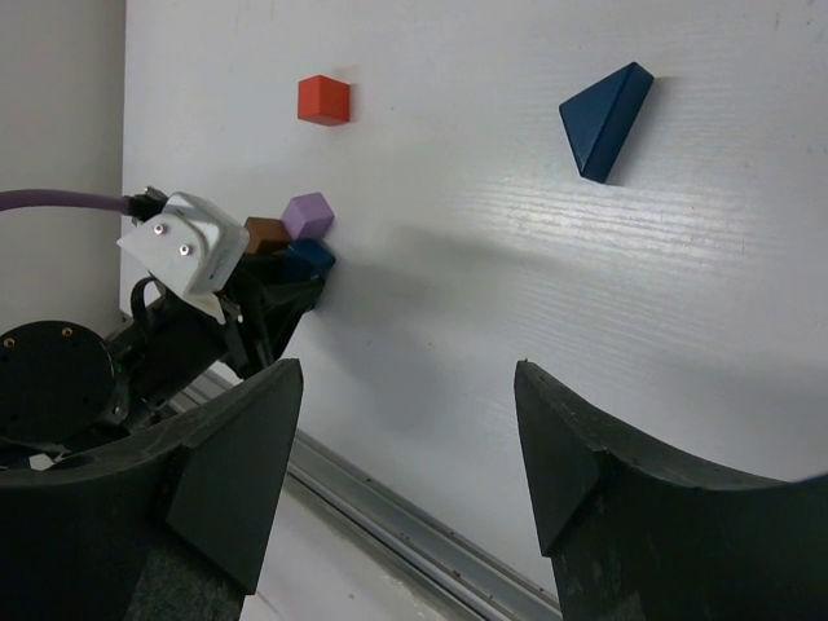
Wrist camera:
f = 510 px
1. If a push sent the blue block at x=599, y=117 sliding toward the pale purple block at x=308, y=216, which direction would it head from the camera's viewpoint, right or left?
left
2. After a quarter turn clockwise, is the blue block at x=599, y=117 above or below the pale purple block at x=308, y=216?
below
